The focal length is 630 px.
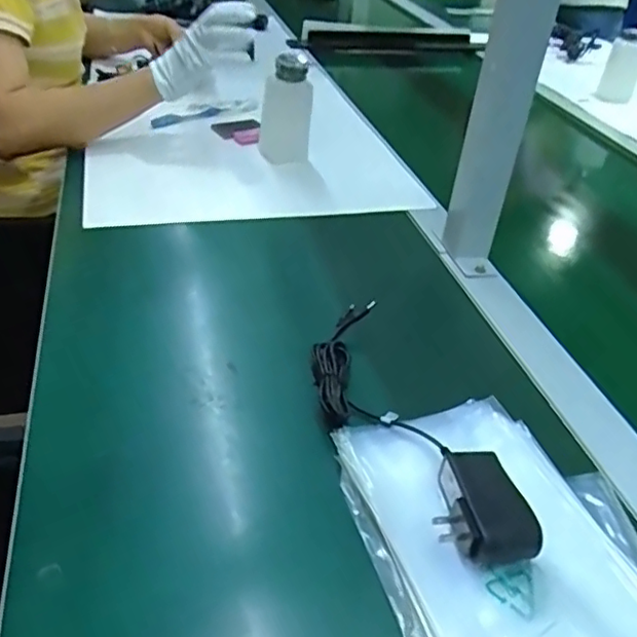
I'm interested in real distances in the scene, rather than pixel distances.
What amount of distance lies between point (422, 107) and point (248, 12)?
891 mm

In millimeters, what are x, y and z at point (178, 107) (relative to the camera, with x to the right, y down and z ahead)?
(-200, -301, 904)

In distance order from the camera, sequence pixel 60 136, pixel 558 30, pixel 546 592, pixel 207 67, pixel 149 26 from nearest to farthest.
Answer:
pixel 546 592
pixel 60 136
pixel 207 67
pixel 149 26
pixel 558 30

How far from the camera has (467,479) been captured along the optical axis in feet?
1.353

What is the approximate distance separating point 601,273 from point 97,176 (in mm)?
2026

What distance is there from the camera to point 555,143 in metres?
1.931

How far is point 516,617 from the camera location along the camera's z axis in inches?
14.54

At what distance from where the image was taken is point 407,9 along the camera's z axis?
8.001 ft

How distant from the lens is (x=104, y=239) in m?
0.696

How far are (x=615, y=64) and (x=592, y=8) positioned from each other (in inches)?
27.20

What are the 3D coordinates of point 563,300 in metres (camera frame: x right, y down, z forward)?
(0.942, -0.069, 2.440)

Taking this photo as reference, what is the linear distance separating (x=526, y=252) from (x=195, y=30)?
72.19 inches

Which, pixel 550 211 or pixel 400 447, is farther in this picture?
pixel 550 211

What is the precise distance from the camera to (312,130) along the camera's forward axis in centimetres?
85.2

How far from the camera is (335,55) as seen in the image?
4.778 feet

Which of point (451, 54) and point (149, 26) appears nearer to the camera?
point (149, 26)

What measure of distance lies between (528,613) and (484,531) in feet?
0.166

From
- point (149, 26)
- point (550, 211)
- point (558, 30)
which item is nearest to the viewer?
point (149, 26)

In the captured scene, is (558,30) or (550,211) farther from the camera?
(550,211)

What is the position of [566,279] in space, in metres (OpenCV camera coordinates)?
(0.945, -0.147, 2.416)

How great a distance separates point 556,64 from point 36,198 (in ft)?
3.801

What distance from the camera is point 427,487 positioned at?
1.414 feet

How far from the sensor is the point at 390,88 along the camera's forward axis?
1.590 m
